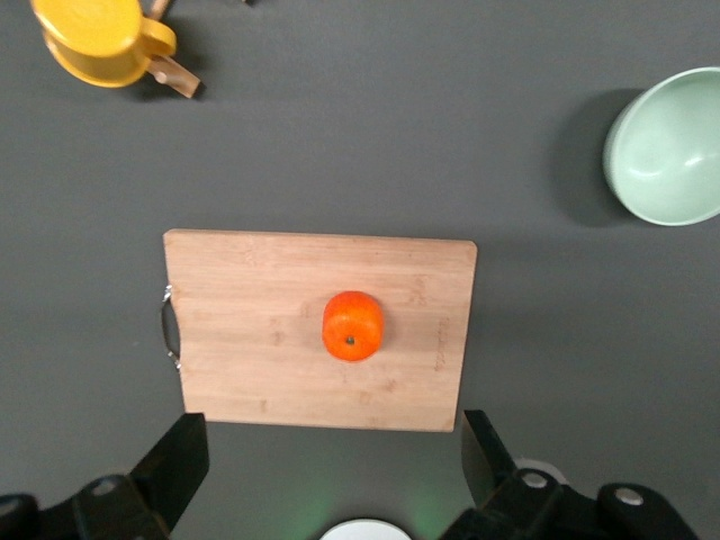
> is the point at (658, 36) nearer to camera compared to the point at (0, 311)
Return a boolean.
True
> Please report the distance between the lens and the point at (602, 523). In cm, please. Round it.
Roughly 10 centimeters.
> Compute the depth of the point at (622, 333) in camera coordinates. In cm, please. Round it.
Roughly 50 centimeters.
> How much farther off is the point at (582, 288) than the point at (659, 26)? In cm, please. Round it.
Roughly 9 centimeters.
